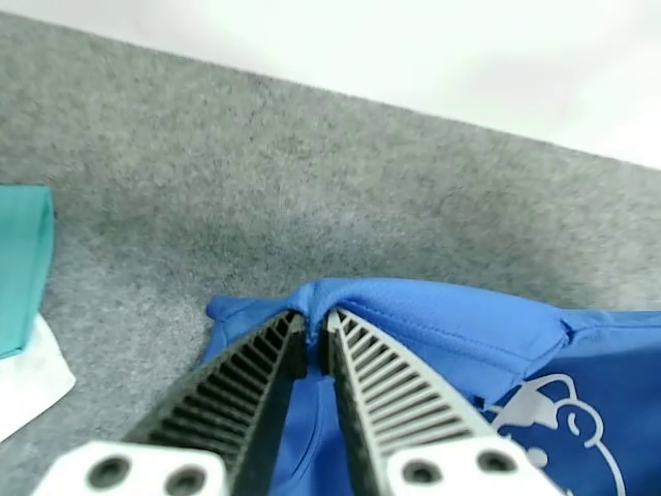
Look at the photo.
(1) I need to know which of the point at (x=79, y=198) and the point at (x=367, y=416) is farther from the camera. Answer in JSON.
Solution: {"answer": "point at (x=79, y=198)"}
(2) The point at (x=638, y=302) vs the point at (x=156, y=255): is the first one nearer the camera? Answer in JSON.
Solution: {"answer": false}
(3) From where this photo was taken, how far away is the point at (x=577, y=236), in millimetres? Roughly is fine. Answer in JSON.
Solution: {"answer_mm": 398}
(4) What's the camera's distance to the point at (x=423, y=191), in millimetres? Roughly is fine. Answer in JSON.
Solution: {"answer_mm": 368}
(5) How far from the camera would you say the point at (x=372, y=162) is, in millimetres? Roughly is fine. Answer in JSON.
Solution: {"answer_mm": 364}
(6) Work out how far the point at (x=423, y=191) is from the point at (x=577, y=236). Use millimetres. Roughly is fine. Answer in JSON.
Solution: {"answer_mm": 143}
